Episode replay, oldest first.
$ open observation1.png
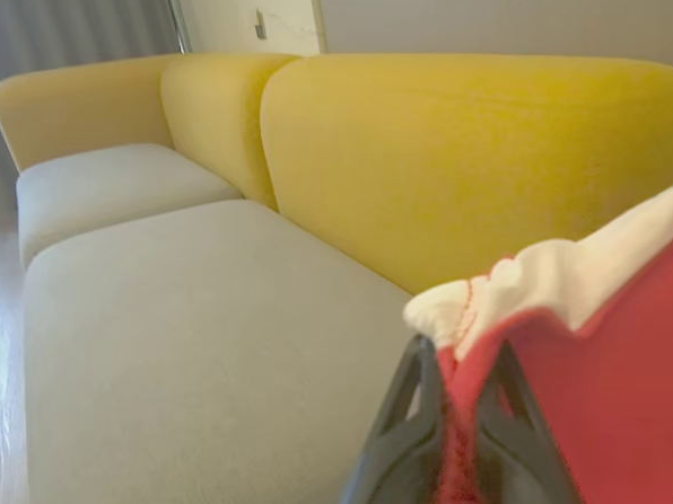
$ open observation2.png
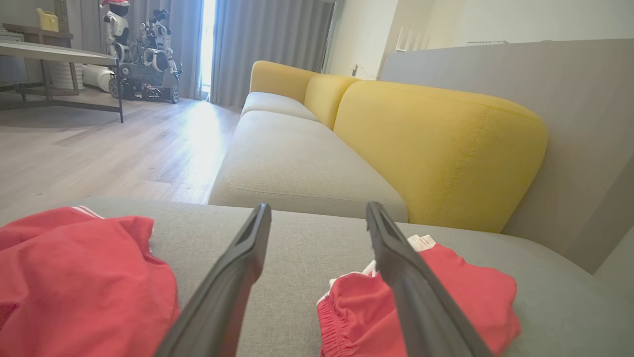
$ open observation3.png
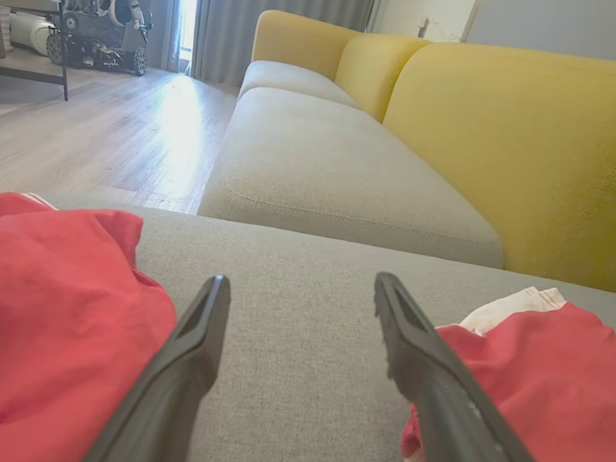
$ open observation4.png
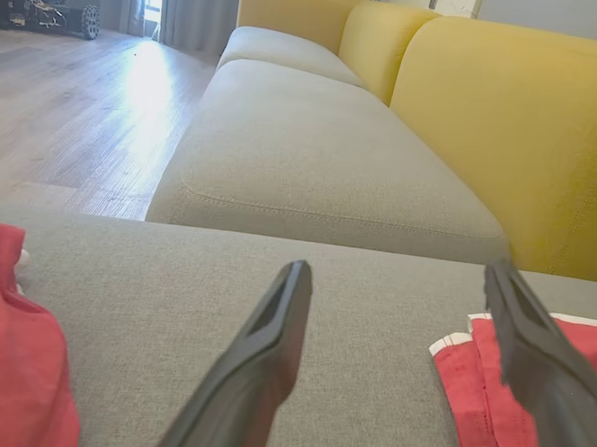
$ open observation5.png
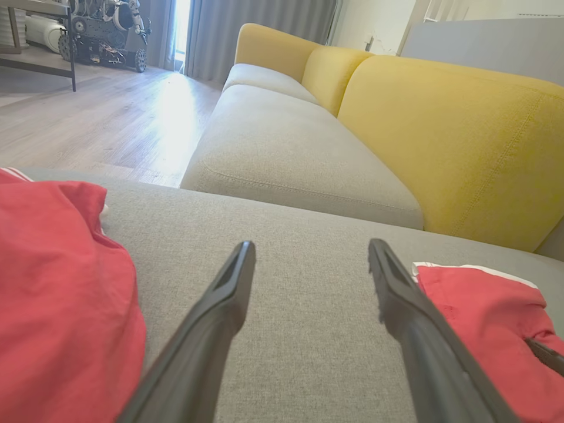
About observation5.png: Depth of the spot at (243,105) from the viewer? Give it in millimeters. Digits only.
1000
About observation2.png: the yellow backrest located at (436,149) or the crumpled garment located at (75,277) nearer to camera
crumpled garment
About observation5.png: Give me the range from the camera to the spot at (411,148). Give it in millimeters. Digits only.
838
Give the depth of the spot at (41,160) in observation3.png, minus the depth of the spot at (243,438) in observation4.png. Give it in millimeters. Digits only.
1174
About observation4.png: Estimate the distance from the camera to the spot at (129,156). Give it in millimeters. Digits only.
1521
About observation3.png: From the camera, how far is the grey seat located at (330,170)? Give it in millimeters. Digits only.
693
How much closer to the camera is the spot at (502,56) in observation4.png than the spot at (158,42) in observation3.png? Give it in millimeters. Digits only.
2348
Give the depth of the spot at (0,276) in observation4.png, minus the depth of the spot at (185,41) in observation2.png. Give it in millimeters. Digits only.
-2738
